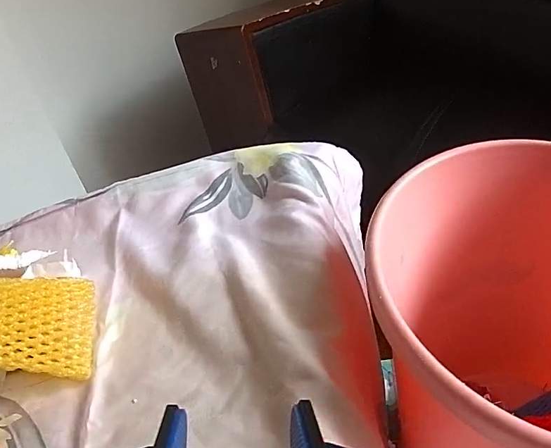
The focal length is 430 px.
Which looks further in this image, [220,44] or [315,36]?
[315,36]

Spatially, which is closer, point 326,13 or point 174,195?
point 174,195

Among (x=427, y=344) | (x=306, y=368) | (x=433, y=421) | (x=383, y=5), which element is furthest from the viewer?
(x=383, y=5)

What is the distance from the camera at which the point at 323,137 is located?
0.69 metres

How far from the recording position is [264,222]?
11.78 inches

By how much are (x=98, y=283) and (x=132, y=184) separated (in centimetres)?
10.0

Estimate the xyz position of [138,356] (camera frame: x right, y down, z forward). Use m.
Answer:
(-0.077, 0.073, 0.228)

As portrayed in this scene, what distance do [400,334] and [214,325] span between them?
10.8 cm

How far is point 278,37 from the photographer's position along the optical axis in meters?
0.73

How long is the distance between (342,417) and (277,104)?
26.47 inches

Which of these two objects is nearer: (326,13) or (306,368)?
(306,368)

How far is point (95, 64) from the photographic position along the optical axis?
1006 millimetres

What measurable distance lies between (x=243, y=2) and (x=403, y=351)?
1.37 meters

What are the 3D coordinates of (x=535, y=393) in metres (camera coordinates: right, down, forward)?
(0.252, 0.146, 0.335)

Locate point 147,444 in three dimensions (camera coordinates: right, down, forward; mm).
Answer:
(-60, 103, 179)

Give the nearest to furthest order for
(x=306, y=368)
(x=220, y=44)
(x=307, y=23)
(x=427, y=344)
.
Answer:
(x=306, y=368) → (x=427, y=344) → (x=220, y=44) → (x=307, y=23)

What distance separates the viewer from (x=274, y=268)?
255 mm

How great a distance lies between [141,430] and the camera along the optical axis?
0.612 ft

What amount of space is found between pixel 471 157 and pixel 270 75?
53.9 centimetres

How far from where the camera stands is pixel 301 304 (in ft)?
0.72

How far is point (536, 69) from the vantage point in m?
0.74

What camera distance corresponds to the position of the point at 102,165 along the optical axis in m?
1.11

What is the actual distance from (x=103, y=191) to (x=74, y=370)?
19.1 centimetres
